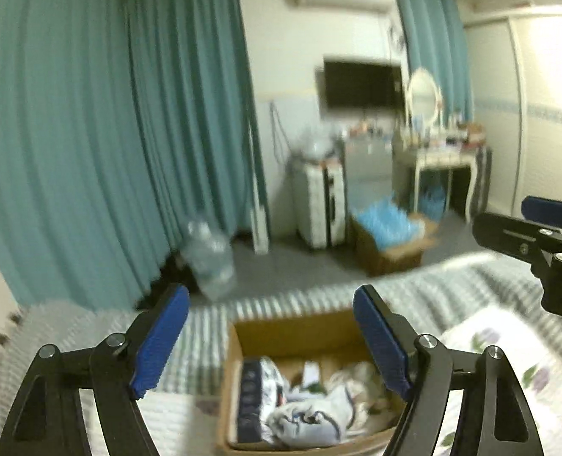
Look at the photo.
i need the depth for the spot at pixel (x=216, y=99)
about 1.749 m
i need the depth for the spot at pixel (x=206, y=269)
about 1.459 m
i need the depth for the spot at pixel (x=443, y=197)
about 1.918 m
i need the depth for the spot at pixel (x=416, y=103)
about 1.848 m
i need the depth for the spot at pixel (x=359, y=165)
about 1.726 m
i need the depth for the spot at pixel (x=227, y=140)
about 1.880 m
